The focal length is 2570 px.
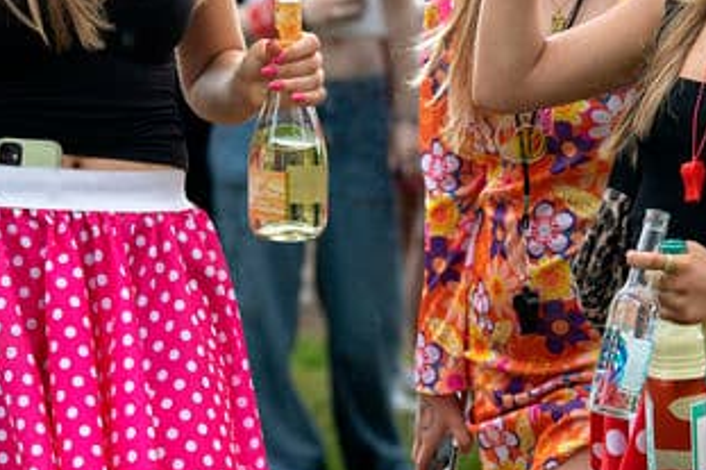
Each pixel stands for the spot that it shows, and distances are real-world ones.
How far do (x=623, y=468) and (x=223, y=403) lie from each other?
67 centimetres

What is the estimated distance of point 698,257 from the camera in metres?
3.47

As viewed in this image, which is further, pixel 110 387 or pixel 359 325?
pixel 359 325

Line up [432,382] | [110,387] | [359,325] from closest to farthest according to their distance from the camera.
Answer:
[110,387] < [432,382] < [359,325]

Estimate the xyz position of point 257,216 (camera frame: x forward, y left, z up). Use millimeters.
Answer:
(4305, 159, 30)

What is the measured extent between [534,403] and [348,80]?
296 cm

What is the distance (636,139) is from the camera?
152 inches

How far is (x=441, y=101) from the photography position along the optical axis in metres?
4.67

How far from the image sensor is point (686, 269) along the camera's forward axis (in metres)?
3.45

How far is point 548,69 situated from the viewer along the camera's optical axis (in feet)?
13.6

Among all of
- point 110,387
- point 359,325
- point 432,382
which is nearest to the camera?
point 110,387

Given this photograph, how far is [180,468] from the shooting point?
3.91m

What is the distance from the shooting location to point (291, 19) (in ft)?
13.3

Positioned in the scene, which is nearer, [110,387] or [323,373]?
[110,387]

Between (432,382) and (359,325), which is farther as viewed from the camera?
(359,325)

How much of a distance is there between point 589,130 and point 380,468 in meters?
3.18

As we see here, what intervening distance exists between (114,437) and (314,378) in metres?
5.00

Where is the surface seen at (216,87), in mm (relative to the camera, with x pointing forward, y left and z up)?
(4263, 226, 245)

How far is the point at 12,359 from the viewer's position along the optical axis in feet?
12.6

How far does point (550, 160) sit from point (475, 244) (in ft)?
0.72

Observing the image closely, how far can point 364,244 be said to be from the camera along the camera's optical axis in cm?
740

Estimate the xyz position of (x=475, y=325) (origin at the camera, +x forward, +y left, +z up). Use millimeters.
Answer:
(4522, -215, -159)

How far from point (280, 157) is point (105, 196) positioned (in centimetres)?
41
